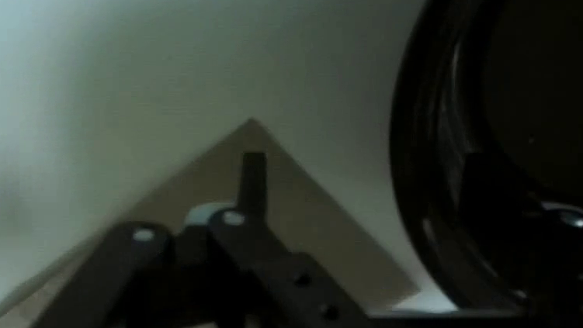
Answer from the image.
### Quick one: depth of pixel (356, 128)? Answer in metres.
0.202 meters

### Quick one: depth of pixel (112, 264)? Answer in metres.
0.108 meters

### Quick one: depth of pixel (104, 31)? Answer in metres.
0.186 meters

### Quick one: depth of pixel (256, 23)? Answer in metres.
0.183 meters

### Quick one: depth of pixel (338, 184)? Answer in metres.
0.214 meters

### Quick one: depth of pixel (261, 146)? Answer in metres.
0.206 meters

